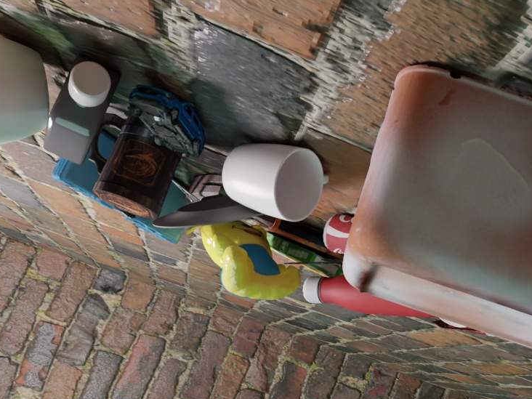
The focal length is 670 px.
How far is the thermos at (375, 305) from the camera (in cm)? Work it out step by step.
Edges: (302, 290), (431, 316)
Real size parallel to the image plane ≈ 20.4 cm
Apparent size = √((431 - 302)² + (316 - 290)²) = 132 px
Distance = focal length · real size / apparent size = 670 · 20.4 / 132 = 103.5 cm
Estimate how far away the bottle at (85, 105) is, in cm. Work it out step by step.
Edges: (99, 63), (57, 156)
Real size parallel to the image plane ≈ 10.8 cm
Apparent size = √((99 - 57)² + (156 - 63)²) = 102 px
Distance = focal length · real size / apparent size = 670 · 10.8 / 102 = 70.9 cm
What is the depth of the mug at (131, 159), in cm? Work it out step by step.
Edges: (146, 125), (107, 203)
Real size parallel to the image plane ≈ 10.5 cm
Apparent size = √((146 - 107)² + (203 - 125)²) = 87 px
Distance = focal length · real size / apparent size = 670 · 10.5 / 87 = 80.9 cm
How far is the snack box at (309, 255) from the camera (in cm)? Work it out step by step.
Edges: (268, 242), (342, 273)
Real size parallel to the image plane ≈ 14.0 cm
Apparent size = √((342 - 268)² + (273 - 242)²) = 80 px
Distance = focal length · real size / apparent size = 670 · 14.0 / 80 = 117.2 cm
